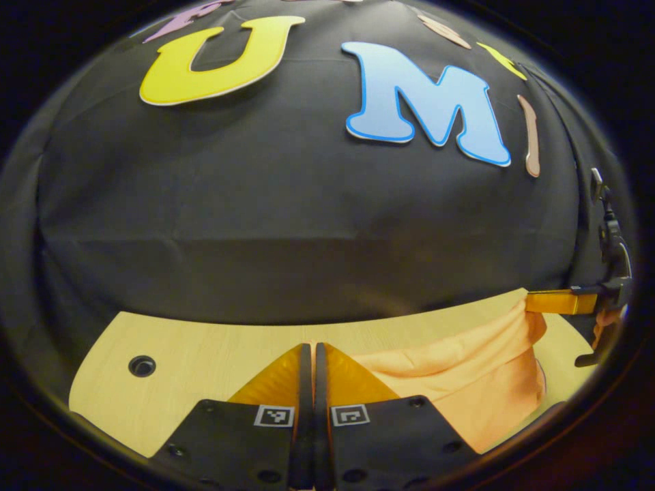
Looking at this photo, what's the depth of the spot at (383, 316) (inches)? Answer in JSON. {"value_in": 16.3}
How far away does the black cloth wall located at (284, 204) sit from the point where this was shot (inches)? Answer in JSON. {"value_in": 12.7}
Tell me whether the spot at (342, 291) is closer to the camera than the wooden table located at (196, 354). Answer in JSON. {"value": false}
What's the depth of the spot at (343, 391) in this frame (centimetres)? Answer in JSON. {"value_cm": 7.7}
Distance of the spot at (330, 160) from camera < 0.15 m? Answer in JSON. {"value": false}
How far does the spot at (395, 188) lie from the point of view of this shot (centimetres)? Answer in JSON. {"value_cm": 33.9}
